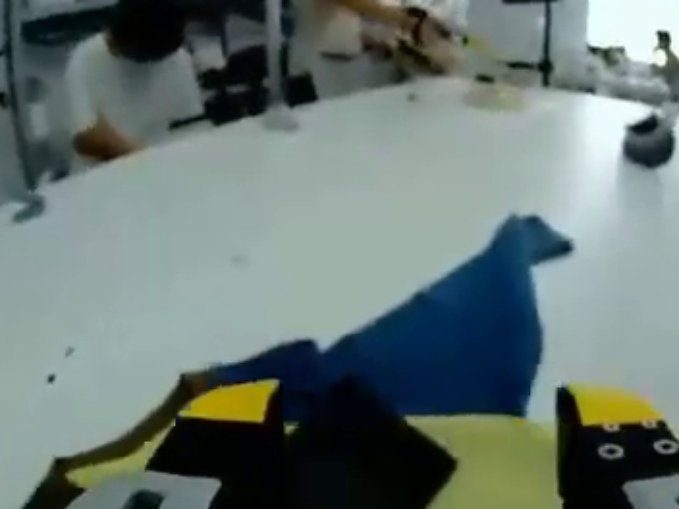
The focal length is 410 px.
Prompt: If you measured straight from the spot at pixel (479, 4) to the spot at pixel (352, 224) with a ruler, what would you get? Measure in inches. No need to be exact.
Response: about 194 inches

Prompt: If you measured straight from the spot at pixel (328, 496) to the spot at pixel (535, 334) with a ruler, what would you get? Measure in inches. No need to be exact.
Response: about 7 inches

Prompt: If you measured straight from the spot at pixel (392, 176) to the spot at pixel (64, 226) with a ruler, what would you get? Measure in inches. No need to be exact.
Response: about 15 inches

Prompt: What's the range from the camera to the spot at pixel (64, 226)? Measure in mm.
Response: about 389 millimetres

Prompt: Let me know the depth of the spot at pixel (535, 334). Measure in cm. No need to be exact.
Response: about 25 centimetres

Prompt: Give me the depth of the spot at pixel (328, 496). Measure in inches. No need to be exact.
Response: about 7 inches

